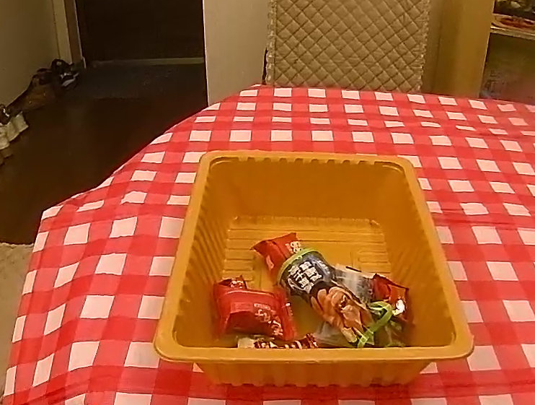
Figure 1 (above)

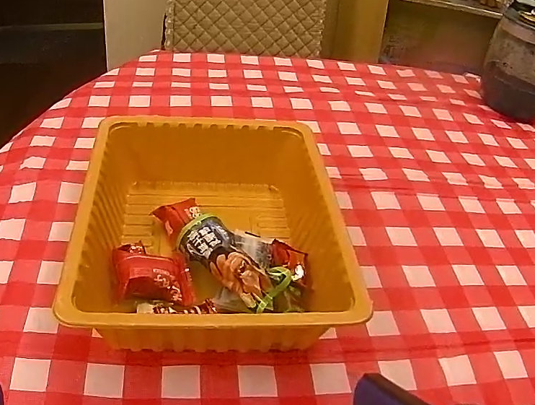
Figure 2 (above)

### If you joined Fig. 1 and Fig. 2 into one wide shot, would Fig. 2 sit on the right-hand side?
Yes

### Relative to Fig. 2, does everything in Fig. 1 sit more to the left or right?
Right

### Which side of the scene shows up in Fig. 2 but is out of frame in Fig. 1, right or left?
Right

